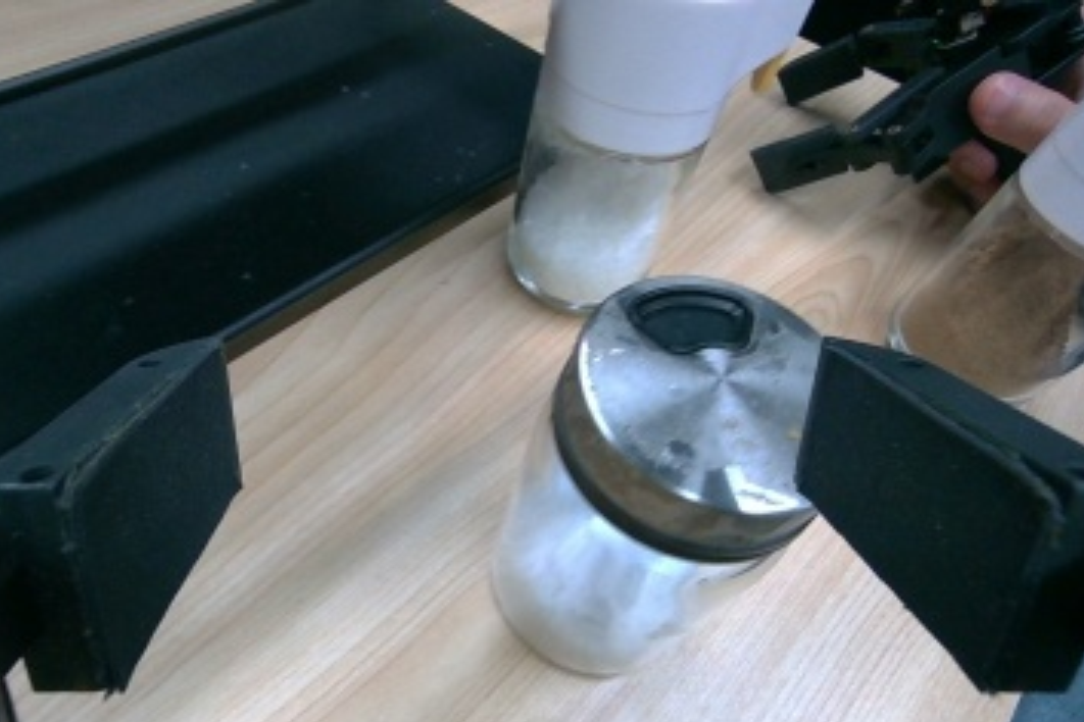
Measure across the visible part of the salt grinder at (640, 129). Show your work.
Physical span ≈ 5.9 cm
Opposite edges: (543, 67), (695, 164)
Apparent span = √((695 - 543)² + (164 - 67)²) = 180 px
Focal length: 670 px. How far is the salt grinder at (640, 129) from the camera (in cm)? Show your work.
Distance from the camera = focal length · physical span / apparent span = 670 · 5.9 / 180 = 22.0 cm
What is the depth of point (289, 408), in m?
0.23
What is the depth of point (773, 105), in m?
0.39
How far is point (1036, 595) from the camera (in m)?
0.06
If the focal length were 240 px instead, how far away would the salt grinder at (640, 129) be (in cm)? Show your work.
Distance from the camera = focal length · physical span / apparent span = 240 · 5.9 / 180 = 7.9 cm
